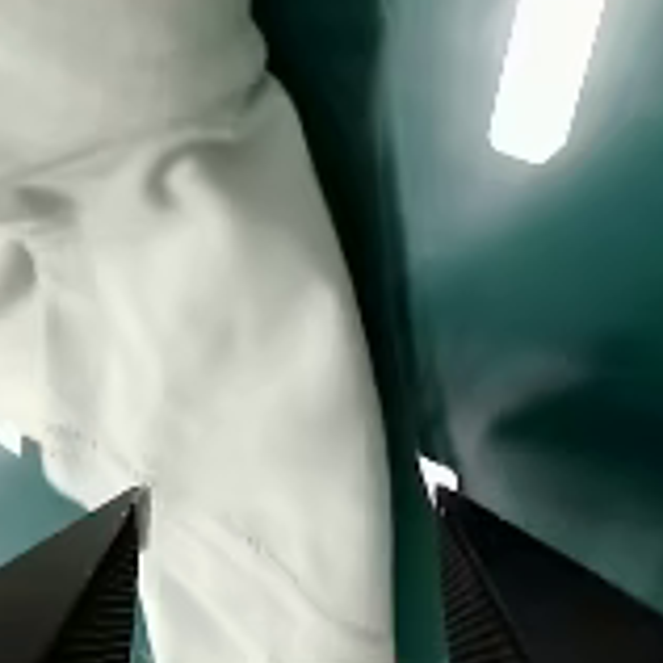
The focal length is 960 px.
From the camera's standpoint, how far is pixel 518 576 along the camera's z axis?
5.25 inches

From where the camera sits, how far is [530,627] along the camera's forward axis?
12.4 centimetres

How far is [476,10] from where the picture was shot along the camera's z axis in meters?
0.144

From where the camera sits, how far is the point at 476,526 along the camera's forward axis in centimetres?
15.2

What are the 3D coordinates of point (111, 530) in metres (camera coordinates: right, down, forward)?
(-0.034, 0.031, 0.144)

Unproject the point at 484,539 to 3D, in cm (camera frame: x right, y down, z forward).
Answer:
(2.3, 3.1, 14.7)

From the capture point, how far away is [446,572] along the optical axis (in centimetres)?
16.3

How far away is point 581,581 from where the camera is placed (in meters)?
0.130

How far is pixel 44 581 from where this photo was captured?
0.125 metres

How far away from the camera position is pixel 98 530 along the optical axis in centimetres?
14.4

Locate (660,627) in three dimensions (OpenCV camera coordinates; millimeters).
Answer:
(39, 35, 117)

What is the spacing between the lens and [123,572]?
0.149 m
